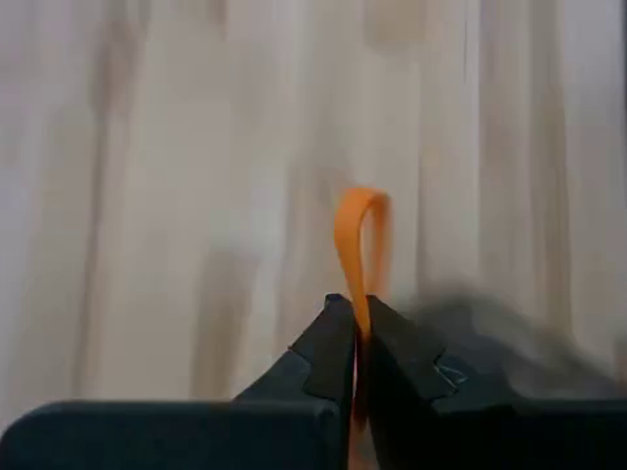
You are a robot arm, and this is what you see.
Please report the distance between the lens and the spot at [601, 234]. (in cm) 31.4
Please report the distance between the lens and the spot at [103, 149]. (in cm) 22.4
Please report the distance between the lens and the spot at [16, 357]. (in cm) 20.0
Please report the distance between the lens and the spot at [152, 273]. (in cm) 22.3
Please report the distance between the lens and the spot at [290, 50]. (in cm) 26.3
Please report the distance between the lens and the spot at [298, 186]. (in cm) 25.2
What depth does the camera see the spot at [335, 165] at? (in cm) 26.1
